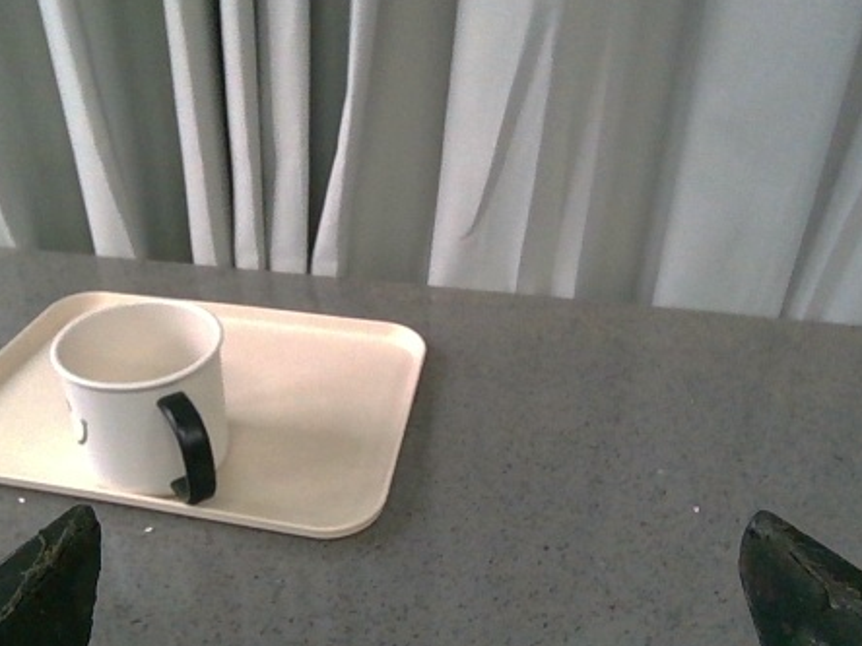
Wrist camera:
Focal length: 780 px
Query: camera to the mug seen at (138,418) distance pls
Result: ~413 millimetres
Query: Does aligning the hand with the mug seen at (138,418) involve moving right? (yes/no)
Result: No
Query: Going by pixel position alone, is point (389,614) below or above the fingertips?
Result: Below
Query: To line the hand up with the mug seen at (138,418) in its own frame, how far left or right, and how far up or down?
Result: Left by 126 millimetres, down by 165 millimetres
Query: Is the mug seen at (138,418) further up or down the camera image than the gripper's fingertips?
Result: Up
